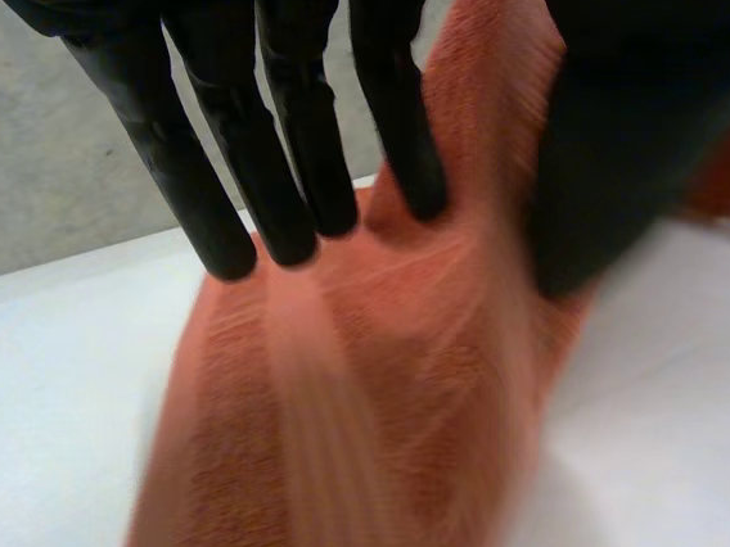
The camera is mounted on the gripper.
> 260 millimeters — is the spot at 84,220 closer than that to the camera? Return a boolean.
False
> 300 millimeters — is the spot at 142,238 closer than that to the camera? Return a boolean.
False
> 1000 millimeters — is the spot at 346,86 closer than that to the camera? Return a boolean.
True
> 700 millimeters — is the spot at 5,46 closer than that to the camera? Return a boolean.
True
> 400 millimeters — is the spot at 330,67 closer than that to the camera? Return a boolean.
False
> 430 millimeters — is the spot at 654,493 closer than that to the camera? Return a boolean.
True
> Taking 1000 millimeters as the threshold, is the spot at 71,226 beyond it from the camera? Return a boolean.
False
